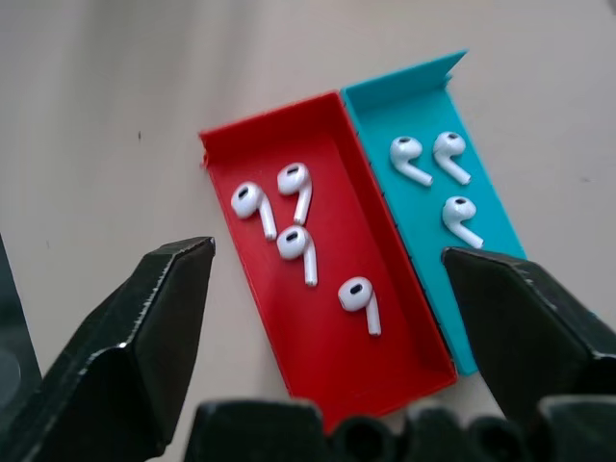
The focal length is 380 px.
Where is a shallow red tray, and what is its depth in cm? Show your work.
Pixel: (288, 317)
Endpoints: (261, 115), (385, 413)
Size in the image = √((385 − 261)² + (413 − 115)²) = 323 px
Real size ≈ 15.1 cm
Depth = focal length × real size / size in the image = 380 × 15.1 / 323 = 17.8 cm
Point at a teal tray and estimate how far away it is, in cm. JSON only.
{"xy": [480, 217], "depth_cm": 21.0}
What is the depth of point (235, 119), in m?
0.21
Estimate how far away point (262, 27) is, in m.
0.23
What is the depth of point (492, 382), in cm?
7.9
